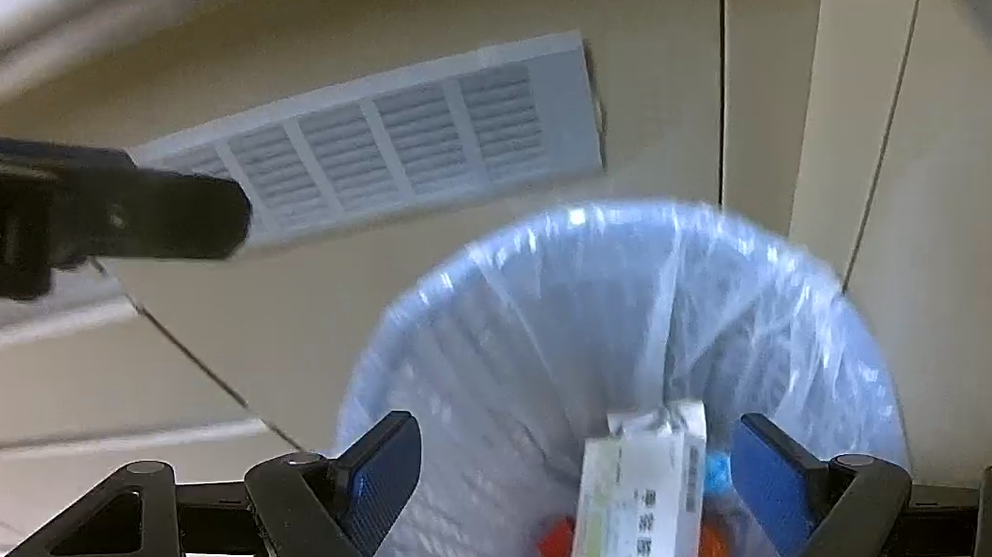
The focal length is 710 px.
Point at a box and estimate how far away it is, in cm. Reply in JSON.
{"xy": [641, 525], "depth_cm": 35.3}
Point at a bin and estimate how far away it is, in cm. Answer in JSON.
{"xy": [484, 322], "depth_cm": 34.3}
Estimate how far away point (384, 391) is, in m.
0.308
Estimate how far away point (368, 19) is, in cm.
24.3
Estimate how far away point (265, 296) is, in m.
0.360
